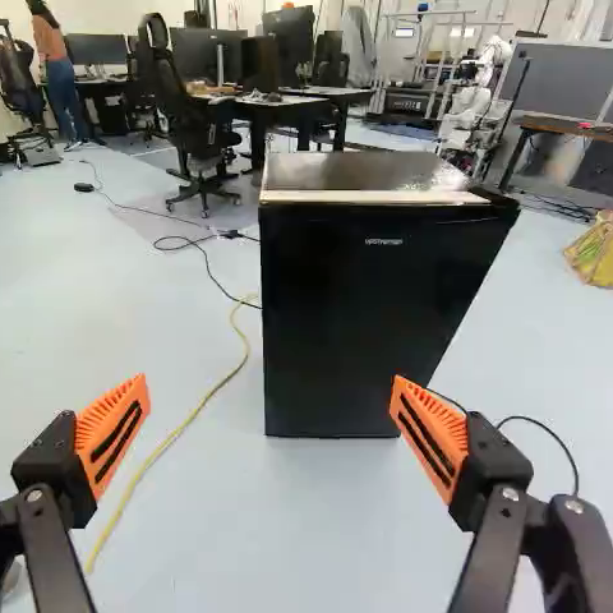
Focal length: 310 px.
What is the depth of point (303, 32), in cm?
202.2
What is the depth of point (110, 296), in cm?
165.8
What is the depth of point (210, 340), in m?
1.385
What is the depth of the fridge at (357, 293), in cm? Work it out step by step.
True size ≈ 45.1 cm
Opposite edges: (261, 293), (476, 293)
Apparent size = 476 - 261 = 215 px
Depth = focal length · true size / apparent size = 310 · 45.1 / 215 = 65.0 cm
